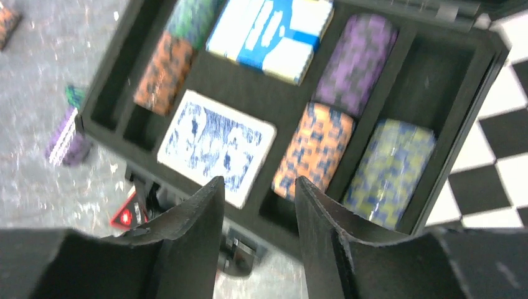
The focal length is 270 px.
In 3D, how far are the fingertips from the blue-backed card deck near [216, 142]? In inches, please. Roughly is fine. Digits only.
3
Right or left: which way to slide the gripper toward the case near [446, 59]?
right
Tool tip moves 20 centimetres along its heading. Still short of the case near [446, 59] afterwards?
No.
